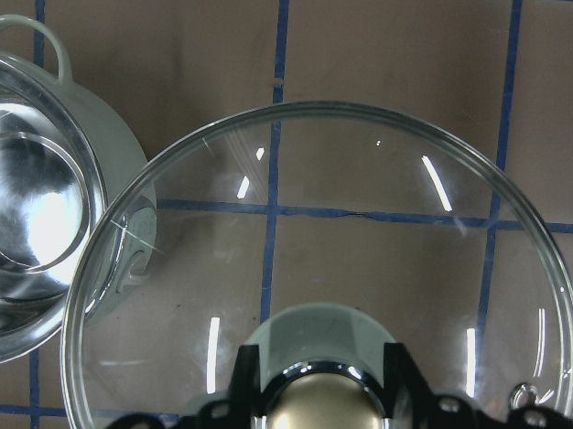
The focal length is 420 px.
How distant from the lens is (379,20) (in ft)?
1.388

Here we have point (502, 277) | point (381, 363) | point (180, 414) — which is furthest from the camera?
point (502, 277)

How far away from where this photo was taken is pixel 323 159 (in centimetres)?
42.4

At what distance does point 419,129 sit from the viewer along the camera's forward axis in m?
0.197

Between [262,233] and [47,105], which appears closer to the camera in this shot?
[47,105]

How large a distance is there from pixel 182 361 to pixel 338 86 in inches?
12.29

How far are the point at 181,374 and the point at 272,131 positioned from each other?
0.248 meters

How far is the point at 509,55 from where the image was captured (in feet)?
1.400

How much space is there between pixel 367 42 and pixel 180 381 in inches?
14.81

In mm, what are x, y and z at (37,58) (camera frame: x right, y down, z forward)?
(-250, -157, 427)

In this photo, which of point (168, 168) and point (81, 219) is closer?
point (168, 168)

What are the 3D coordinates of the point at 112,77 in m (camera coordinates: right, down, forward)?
(-0.176, -0.139, 0.429)

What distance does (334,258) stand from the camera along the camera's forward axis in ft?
1.473

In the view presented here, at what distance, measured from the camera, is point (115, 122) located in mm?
379

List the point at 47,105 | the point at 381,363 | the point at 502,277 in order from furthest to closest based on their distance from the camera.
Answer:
the point at 502,277 > the point at 47,105 > the point at 381,363

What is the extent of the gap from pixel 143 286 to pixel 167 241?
0.165 feet

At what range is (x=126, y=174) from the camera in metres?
0.352

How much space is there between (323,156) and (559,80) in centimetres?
25.8

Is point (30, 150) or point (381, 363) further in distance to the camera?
point (30, 150)

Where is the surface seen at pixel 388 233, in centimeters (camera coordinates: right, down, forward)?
(10.8, 2.0, 44.7)

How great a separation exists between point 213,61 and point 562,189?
1.271 feet

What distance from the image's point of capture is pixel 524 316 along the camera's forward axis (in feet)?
1.347

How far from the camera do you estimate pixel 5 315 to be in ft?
1.243
